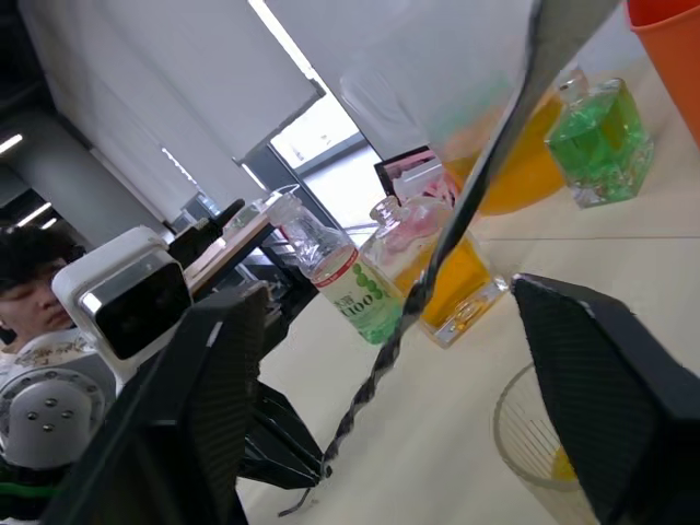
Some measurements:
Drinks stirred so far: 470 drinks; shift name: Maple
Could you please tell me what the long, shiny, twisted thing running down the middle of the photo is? A twisted metal rod, like a bar spoon handle
camera distance: the square bottle at pixel (459, 279) less than the spot at (242, 384)? no
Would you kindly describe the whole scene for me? A tilted view shows a pale table with bottles of green and orange liquid, a clear glass and a twisted metal rod between black gripper fingers. At the left are a white robot arm and part of a person with dark hair. Behind them is an indoor room with pale blinds and a bright window.
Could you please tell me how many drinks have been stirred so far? 470 drinks
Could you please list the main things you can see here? Bottles, a twisted metal rod, a clear glass, black gripper fingers, a robot arm, a person
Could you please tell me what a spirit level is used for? A spirit level is used to check whether a surface is perfectly horizontal or vertical.
How far is the square bottle at pixel (459, 279) located from the spot at (50, 480)? 13.2in
